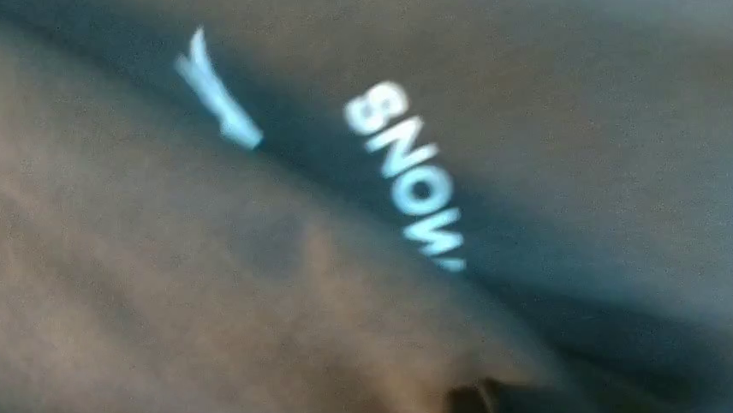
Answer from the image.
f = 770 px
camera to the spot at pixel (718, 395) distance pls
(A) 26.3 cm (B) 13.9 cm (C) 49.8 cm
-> B
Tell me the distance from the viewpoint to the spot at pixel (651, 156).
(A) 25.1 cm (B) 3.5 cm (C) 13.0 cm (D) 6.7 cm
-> C
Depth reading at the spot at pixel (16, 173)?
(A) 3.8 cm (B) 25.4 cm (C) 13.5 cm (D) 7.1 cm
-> C
